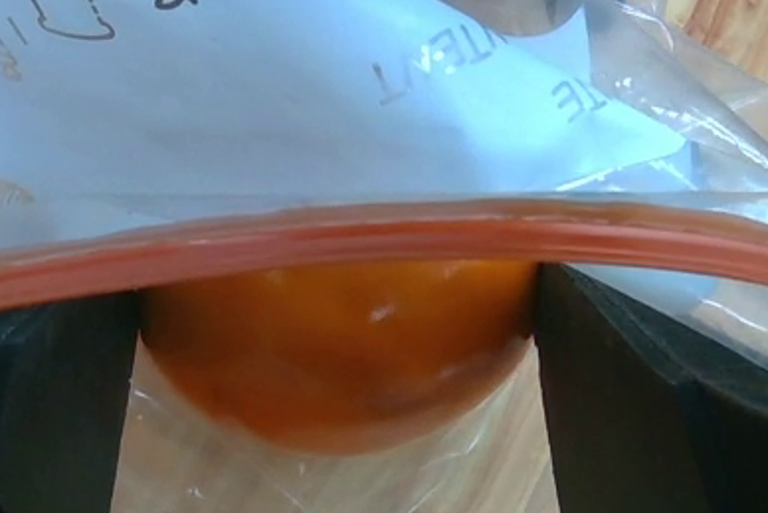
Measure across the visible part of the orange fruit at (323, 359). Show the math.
Real size ≈ 6.2 cm
Edges: (158, 366), (526, 351)
Apparent size = sqrt((526 - 158)^2 + (366 - 351)^2) = 368 px
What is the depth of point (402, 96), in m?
0.080
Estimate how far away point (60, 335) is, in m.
0.097
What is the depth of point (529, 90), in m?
0.082
